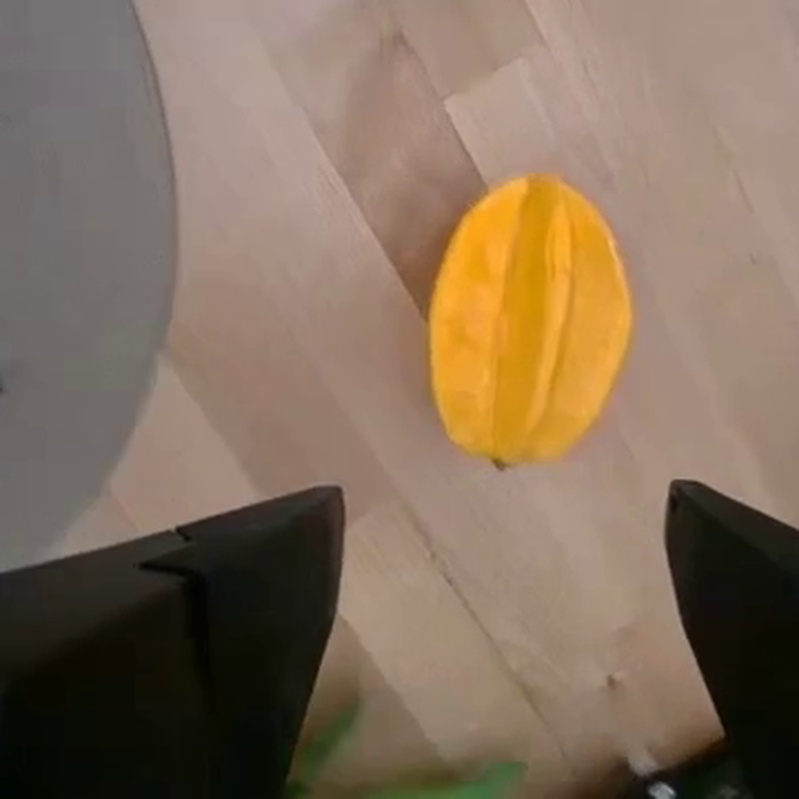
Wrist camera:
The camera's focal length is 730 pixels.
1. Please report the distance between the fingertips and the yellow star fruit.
about 0.137 metres
